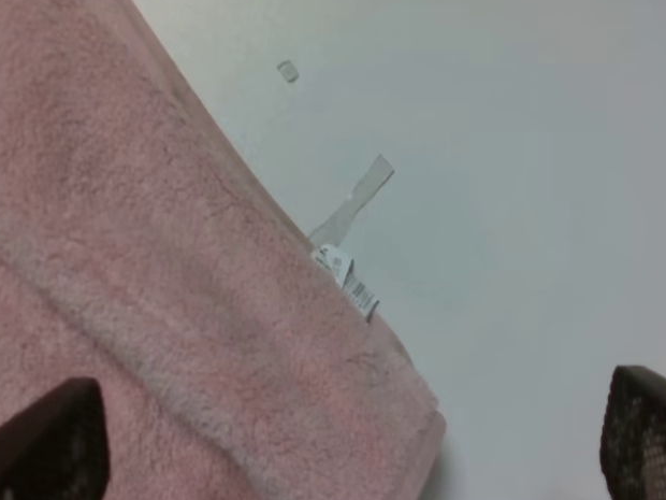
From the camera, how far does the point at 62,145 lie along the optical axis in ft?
0.554

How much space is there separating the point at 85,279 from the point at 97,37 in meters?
0.069

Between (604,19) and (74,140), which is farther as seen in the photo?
(604,19)

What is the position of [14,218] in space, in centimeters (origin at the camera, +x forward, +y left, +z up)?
(16.0, 7.8, 0.8)

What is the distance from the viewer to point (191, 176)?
0.587ft

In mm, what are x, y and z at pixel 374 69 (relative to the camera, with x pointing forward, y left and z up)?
(224, -14, 62)

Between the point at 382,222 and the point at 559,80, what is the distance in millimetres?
82

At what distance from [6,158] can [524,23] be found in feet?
0.565

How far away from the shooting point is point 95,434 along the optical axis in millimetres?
114

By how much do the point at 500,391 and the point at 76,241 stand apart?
5.66 inches

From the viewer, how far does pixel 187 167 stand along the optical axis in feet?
0.588

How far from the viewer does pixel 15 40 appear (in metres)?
0.168

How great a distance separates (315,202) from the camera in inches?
8.56

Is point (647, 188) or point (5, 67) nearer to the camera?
point (5, 67)

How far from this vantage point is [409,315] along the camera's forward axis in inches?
8.60

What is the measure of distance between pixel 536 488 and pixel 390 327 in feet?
0.244

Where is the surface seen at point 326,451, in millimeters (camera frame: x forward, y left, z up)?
(159, 2, -49)

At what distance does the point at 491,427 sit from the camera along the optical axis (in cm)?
22.0

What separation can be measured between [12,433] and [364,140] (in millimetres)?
153

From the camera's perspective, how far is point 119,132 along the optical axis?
17.5cm

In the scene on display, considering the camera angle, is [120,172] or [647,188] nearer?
[120,172]
